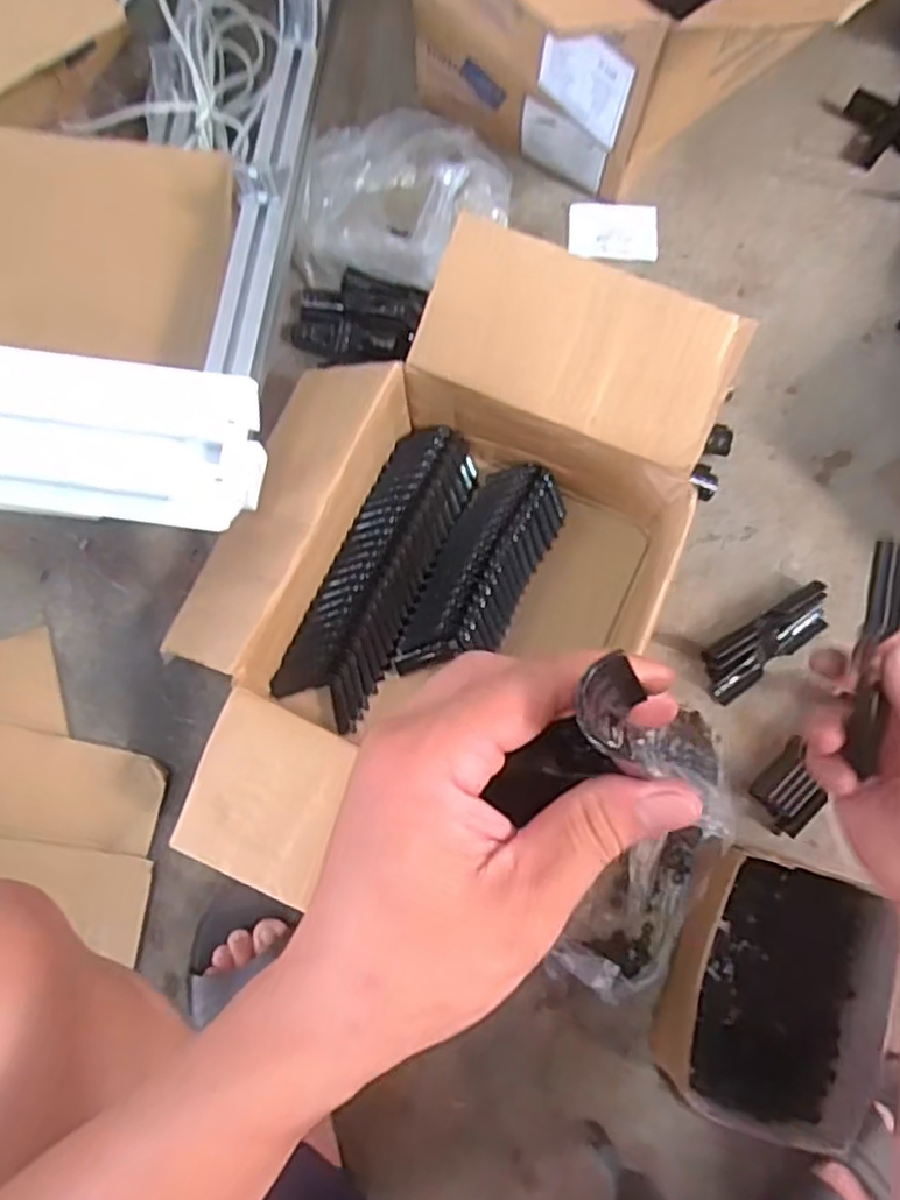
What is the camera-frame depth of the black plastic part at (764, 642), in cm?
72.3
